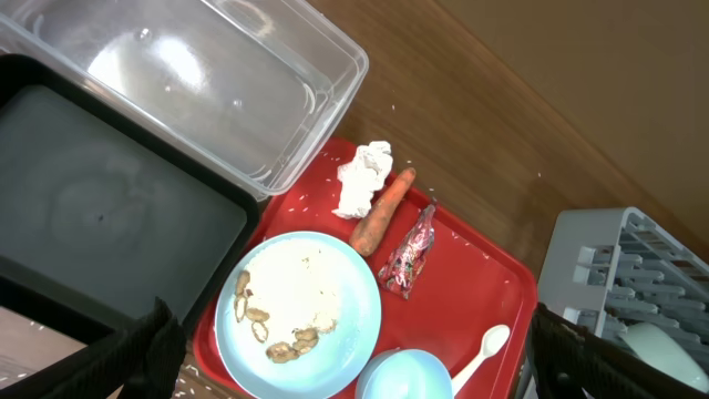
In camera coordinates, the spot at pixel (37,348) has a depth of 12.6 in.
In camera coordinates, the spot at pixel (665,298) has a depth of 24.1 in.
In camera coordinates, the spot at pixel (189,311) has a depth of 14.4 in.
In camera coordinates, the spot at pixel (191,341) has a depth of 14.3 in.
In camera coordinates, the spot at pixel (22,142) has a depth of 13.3 in.
